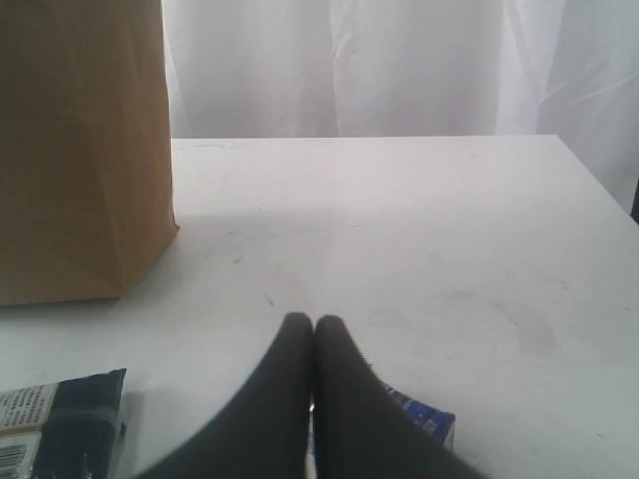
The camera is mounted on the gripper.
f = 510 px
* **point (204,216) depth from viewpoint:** 22 in
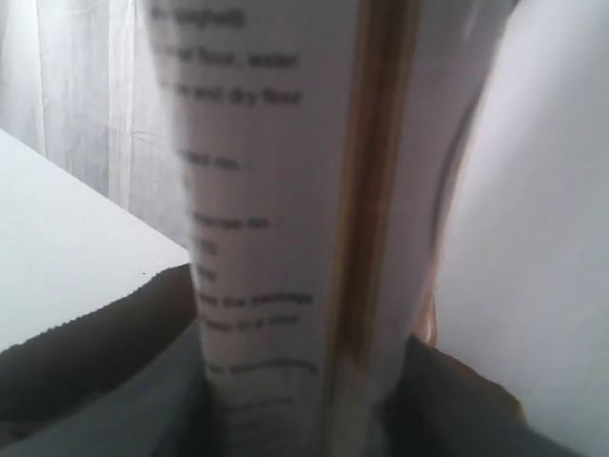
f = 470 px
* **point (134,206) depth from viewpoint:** 32 in
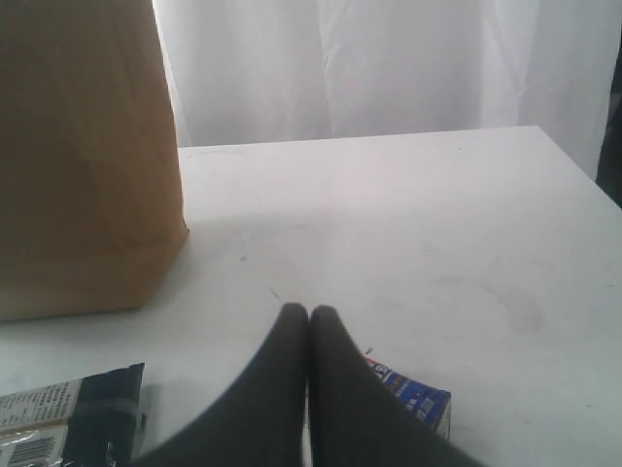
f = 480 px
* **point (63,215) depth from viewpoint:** 14 in
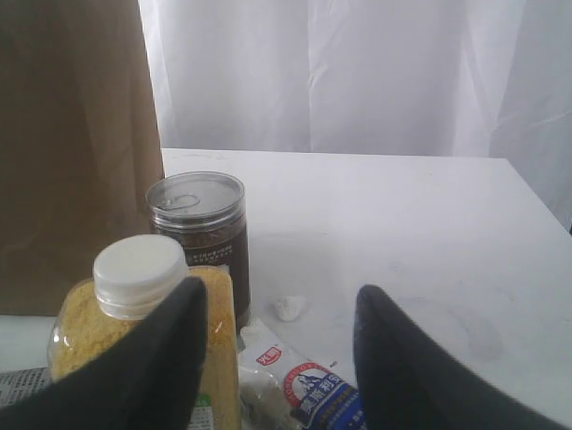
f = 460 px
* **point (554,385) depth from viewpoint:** 13 in
